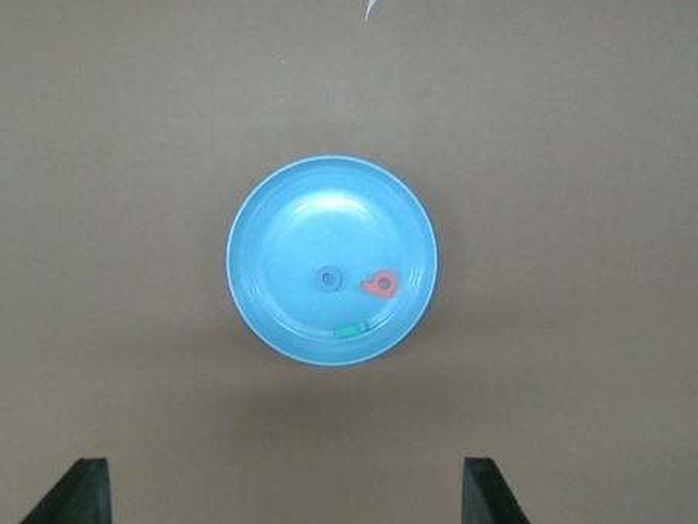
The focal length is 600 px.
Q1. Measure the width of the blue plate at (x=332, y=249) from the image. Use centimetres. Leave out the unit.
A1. 19.6

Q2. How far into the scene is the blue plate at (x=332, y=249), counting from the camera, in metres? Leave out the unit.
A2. 0.580

